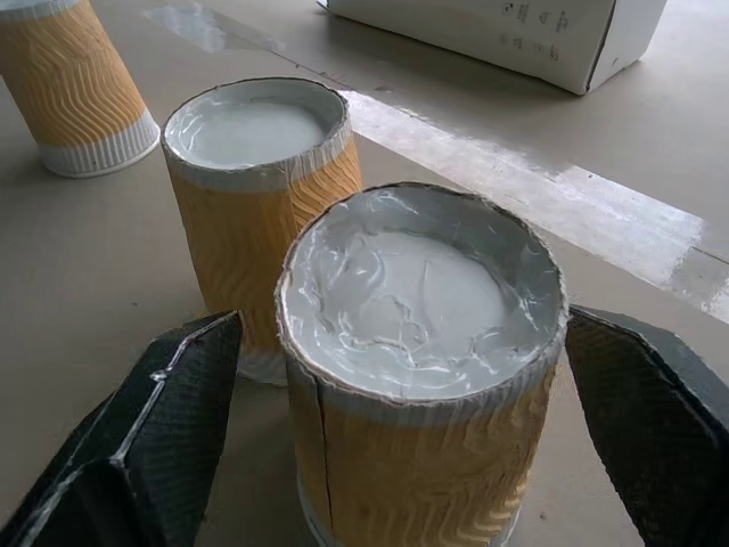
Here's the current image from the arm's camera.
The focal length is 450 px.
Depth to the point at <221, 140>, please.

approximately 12.6 cm

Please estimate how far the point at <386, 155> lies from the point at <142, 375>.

approximately 21.3 cm

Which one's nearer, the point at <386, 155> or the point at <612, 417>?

the point at <612, 417>

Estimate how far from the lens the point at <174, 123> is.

approximately 12.6 cm

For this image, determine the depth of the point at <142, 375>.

approximately 6.8 cm

